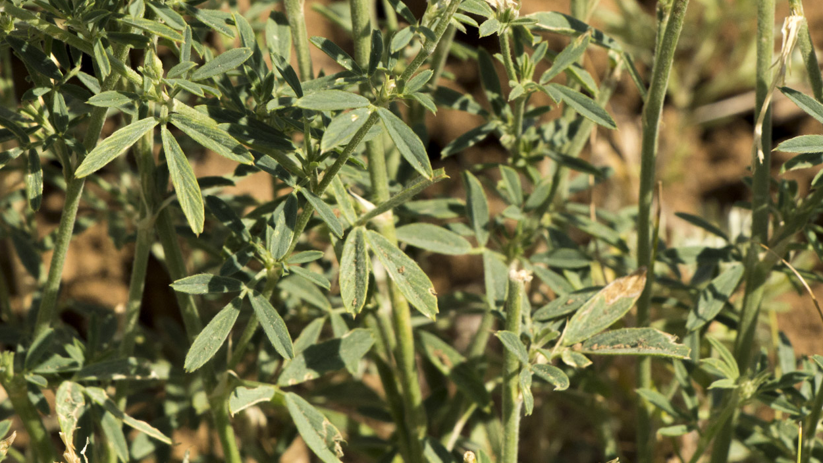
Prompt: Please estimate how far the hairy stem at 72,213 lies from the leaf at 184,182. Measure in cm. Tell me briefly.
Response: Around 4.1 cm, point to point.

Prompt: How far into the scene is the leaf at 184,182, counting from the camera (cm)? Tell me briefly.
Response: About 24.9 cm from the camera.

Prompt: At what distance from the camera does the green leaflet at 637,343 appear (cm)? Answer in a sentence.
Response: The green leaflet at 637,343 sits about 28.3 cm away.

